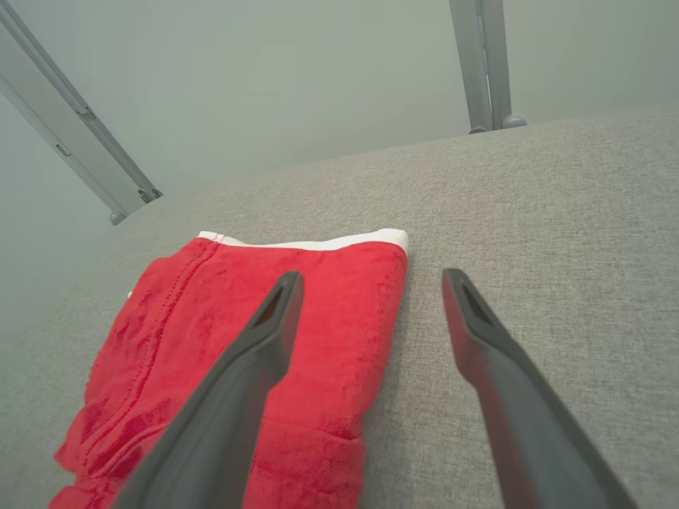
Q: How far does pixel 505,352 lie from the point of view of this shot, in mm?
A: Maybe 74 mm.
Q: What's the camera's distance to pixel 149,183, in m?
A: It's about 1.139 m away.
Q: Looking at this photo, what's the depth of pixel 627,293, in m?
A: It's 0.152 m away.
